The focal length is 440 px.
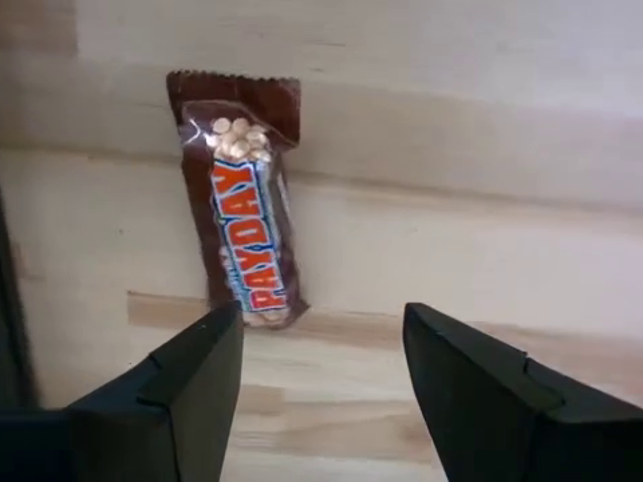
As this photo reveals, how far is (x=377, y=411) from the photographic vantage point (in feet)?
0.686

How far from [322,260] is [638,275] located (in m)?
0.129

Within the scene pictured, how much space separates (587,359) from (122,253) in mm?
207

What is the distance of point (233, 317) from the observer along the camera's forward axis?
3.70 inches

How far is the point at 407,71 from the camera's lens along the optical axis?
0.146 m

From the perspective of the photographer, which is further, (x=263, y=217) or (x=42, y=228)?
(x=42, y=228)

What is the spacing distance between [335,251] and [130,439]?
131mm

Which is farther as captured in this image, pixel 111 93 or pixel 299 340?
pixel 299 340

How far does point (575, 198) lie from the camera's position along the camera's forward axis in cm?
16.9

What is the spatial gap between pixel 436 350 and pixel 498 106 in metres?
0.100

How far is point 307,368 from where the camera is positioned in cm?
19.6

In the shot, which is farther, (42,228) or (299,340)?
(299,340)

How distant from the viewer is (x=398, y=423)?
213 mm

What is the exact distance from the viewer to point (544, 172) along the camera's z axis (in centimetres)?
16.4

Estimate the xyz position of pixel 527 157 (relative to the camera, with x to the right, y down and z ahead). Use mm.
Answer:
(73, -30, 161)

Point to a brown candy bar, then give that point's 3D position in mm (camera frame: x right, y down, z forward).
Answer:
(244, 201), at (-24, -12, 135)

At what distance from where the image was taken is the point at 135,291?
0.173 m

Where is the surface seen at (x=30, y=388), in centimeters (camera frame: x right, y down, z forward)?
(-13.2, 6.7, 18.5)
